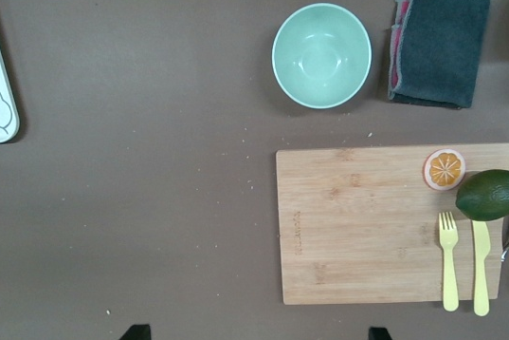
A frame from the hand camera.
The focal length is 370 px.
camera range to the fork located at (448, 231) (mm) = 520
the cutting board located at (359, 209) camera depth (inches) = 20.8
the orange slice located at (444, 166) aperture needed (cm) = 5.6
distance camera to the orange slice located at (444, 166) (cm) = 50.3
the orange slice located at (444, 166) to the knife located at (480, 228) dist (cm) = 10.9
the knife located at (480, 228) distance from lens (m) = 0.525
